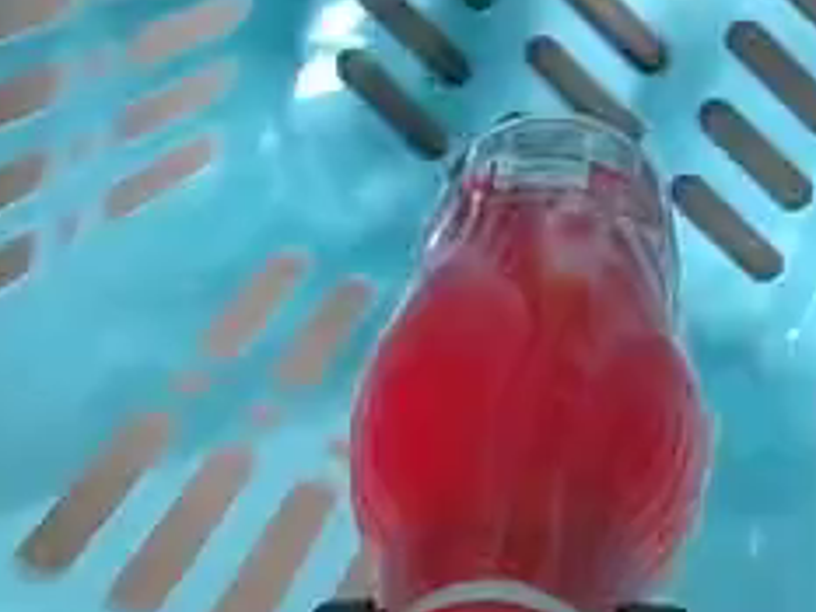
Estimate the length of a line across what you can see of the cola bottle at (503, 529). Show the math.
Real span ≈ 4.1 cm
Edges: (359, 526), (684, 535)
Span in the image = √((684 - 359)² + (535 - 526)²) = 325 px
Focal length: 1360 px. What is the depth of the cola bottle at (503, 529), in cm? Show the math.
Distance from the camera = focal length · real span / span in the image = 1360 · 4.1 / 325 = 17.2 cm
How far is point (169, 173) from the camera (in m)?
0.327
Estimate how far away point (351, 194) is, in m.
0.369
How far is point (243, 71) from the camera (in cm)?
34.5
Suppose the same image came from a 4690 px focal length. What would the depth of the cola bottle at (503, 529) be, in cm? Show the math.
Distance from the camera = focal length · real span / span in the image = 4690 · 4.1 / 325 = 59.2 cm
